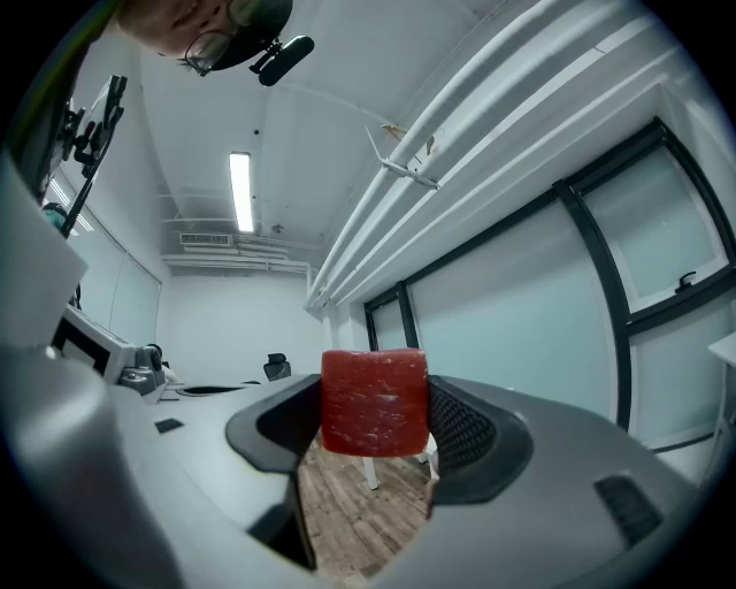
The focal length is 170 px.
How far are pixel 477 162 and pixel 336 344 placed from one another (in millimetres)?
3073

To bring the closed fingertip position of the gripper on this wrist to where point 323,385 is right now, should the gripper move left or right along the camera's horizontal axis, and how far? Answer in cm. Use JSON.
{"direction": "left", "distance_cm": 2.5}

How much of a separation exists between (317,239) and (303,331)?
1849 millimetres

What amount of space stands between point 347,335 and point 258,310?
5.977 ft

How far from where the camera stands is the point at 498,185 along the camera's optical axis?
786 mm

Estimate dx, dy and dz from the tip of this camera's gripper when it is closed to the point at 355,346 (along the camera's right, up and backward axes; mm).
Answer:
(-238, -749, -2414)

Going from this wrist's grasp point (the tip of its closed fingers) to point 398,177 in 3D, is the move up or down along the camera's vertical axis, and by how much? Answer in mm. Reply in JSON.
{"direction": "up", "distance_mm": 714}

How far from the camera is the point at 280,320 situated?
3083 millimetres

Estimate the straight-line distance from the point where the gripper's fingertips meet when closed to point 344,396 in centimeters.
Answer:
1.8

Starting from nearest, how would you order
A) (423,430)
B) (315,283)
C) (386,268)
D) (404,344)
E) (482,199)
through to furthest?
(423,430) → (482,199) → (386,268) → (404,344) → (315,283)

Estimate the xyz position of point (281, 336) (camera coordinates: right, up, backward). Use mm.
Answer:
(-1707, -816, -2997)

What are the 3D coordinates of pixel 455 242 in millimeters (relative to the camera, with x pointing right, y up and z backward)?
(669, 407, -1292)

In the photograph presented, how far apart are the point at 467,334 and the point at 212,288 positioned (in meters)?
4.092

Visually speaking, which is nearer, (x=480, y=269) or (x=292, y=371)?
(x=480, y=269)

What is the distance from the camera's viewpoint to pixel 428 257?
59.07 inches

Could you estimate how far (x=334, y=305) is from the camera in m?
3.273

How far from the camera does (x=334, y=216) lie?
9.284 feet

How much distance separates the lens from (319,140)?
158.7 centimetres

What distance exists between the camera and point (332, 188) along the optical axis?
89.49 inches

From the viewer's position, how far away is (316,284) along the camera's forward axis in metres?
2.321

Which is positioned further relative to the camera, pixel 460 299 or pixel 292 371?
pixel 292 371

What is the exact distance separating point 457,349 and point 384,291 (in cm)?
121.3

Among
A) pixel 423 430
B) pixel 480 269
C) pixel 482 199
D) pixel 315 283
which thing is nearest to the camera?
pixel 423 430

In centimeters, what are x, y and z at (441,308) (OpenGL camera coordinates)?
(65.6, -15.3, -160.1)

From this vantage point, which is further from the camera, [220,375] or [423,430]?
[220,375]

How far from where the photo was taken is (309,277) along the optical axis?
3.136 metres

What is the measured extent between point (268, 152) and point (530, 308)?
294.2 centimetres
